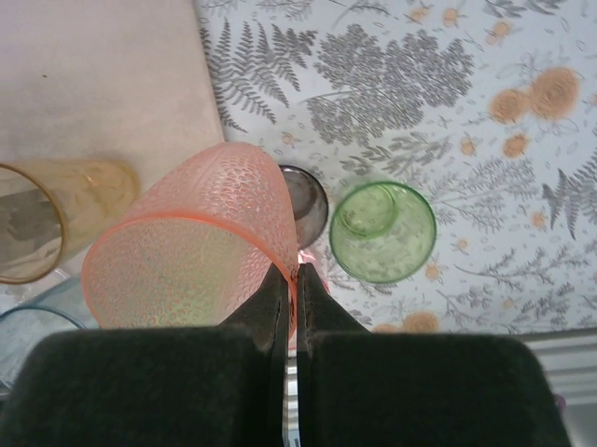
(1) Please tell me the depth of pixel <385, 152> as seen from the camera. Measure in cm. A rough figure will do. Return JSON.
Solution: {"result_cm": 36}
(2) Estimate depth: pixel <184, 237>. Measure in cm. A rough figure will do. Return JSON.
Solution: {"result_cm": 17}
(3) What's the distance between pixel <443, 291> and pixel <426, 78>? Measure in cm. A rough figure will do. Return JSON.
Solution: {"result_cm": 22}
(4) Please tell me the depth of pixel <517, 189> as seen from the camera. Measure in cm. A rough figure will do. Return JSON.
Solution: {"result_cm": 36}
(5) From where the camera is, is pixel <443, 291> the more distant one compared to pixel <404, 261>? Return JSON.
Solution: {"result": true}
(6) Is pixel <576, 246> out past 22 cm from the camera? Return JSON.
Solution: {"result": true}
